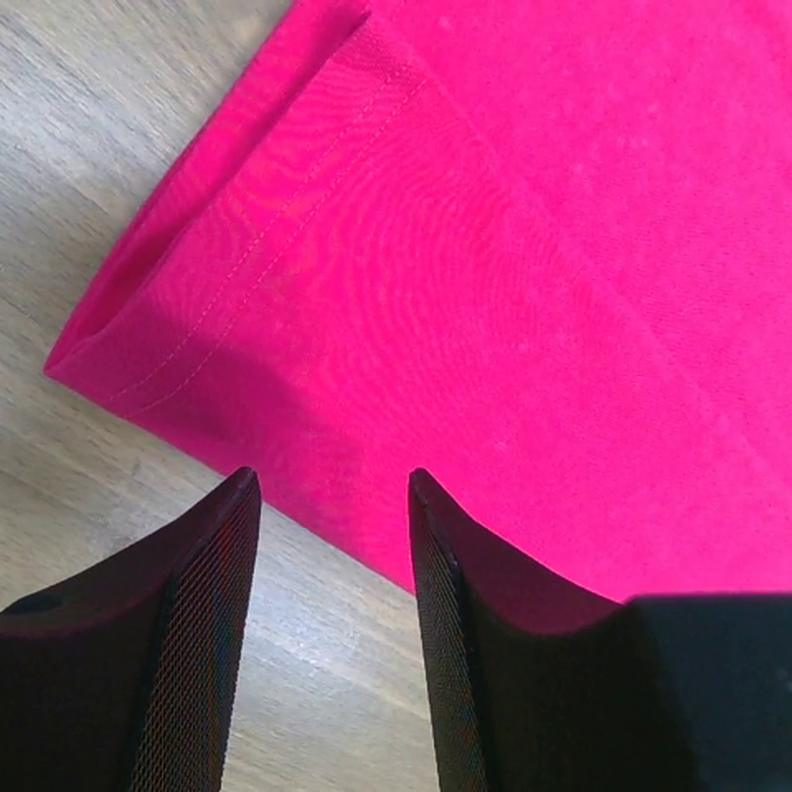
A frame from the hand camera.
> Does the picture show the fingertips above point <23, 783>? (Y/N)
Y
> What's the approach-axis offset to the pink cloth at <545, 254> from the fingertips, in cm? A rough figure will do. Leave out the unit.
8
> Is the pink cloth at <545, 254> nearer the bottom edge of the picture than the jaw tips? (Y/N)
N
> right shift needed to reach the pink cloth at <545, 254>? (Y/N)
Y
